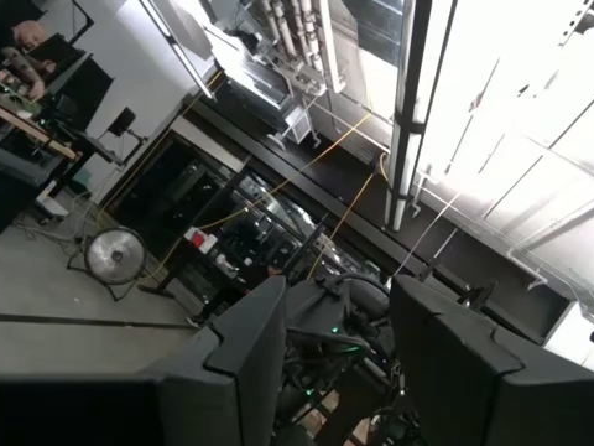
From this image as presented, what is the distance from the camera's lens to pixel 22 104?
7.577ft

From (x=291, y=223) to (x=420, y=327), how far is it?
401.9cm

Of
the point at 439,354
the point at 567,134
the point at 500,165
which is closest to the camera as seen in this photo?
the point at 439,354

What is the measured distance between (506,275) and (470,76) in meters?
2.693

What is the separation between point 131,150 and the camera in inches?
163.13

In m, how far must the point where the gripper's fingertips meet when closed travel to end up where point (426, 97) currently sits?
2.025

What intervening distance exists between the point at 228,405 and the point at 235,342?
15 mm

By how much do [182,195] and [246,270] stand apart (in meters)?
1.191

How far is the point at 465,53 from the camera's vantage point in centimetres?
199.4

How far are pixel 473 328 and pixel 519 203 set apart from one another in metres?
3.806

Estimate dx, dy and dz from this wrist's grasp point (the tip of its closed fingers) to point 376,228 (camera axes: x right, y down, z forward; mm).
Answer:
(864, 42, 4287)

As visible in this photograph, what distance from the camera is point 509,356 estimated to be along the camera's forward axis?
62 mm

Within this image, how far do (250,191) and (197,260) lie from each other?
93.6 cm

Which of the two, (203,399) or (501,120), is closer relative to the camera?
(203,399)

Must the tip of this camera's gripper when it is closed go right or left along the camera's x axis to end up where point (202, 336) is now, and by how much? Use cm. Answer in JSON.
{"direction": "left", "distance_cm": 2.9}

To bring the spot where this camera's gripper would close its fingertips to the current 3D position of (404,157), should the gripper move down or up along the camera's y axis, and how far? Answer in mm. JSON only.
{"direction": "up", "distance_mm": 458}

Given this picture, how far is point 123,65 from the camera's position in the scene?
3.937m

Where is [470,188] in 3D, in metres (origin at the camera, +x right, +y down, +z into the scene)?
(1.598, -0.312, 3.647)

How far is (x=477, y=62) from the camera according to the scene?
6.877 feet

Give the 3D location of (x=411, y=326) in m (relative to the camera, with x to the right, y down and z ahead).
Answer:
(0.026, 0.023, 0.089)

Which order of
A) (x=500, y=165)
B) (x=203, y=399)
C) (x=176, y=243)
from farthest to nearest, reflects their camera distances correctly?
(x=176, y=243)
(x=500, y=165)
(x=203, y=399)

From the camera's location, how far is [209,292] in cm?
386.5

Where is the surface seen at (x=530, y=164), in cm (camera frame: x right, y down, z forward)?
(168.0, -42.3, 284.1)

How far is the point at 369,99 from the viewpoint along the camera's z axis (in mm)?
3467

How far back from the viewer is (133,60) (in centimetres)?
396.9

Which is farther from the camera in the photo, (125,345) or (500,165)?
(500,165)

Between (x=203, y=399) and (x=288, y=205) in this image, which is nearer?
(x=203, y=399)
